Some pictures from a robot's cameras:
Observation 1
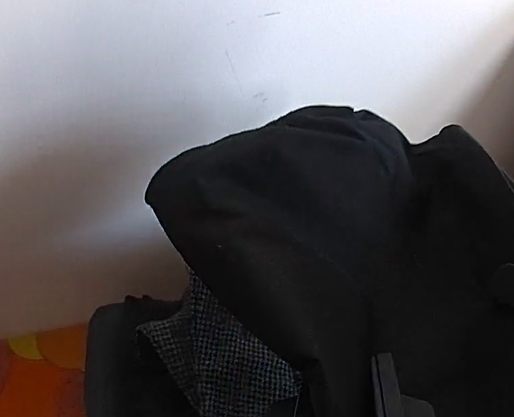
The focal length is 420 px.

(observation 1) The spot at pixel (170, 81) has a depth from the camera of 243 mm.
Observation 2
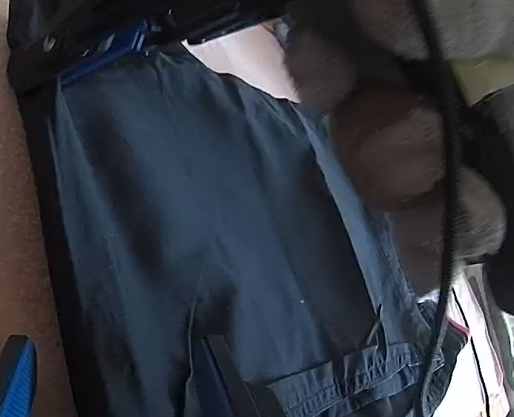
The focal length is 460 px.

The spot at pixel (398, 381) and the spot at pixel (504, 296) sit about 168 mm from each other.
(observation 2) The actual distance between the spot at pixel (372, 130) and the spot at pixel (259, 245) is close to 119 mm.
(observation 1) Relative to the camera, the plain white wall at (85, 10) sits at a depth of 196 mm.
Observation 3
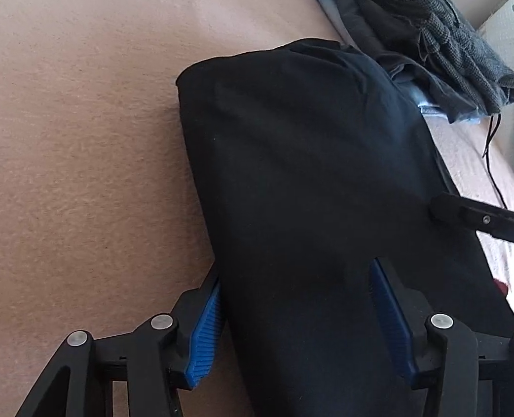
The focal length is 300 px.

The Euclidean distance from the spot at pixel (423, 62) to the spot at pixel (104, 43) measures 263 mm.
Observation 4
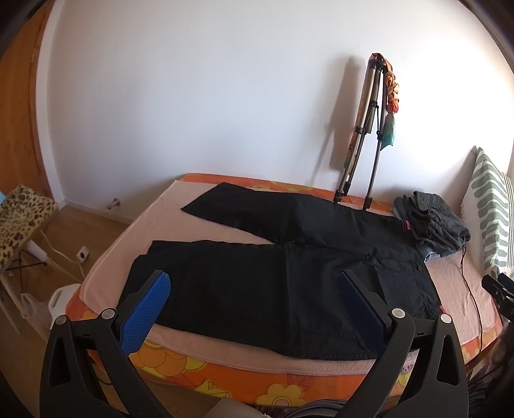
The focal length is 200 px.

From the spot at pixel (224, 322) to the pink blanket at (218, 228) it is 238 mm.
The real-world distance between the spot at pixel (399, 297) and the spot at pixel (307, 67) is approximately 637 mm.
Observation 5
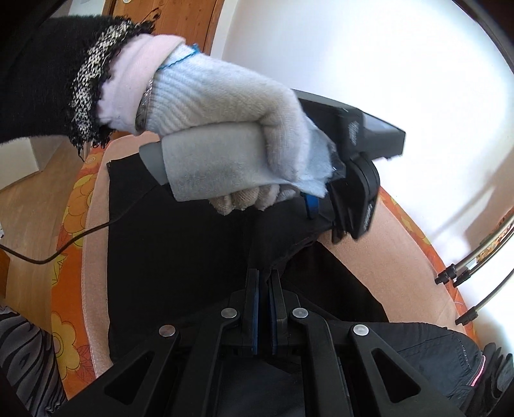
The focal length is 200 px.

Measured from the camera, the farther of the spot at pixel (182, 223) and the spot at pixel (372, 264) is the spot at pixel (372, 264).
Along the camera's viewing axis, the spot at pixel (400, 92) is 304 mm out.
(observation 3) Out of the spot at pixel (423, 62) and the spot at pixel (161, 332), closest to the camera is the spot at pixel (161, 332).
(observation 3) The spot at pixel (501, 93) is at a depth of 257 mm.
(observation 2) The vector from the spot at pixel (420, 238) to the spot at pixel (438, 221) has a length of 7 mm.
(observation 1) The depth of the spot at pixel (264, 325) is 108 mm.
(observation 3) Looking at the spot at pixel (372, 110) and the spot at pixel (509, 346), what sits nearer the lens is the spot at pixel (509, 346).
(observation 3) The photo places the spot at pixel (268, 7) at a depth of 269 mm.
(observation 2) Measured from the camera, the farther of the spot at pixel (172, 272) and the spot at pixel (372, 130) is the spot at pixel (172, 272).
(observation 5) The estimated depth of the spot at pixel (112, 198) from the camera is 203 mm.
